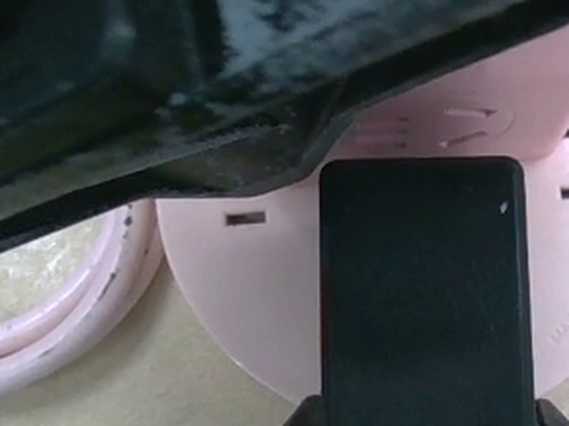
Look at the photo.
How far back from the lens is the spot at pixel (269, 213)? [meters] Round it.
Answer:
Roughly 0.17 m.
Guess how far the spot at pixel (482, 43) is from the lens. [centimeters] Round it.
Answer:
I'd estimate 6 cm.
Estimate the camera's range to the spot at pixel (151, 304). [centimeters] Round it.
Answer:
Its depth is about 20 cm.
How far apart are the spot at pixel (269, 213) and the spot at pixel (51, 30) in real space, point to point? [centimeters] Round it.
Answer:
Close to 13 cm.
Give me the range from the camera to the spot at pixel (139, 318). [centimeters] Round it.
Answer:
Depth: 20 cm.
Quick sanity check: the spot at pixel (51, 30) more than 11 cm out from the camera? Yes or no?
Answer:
No
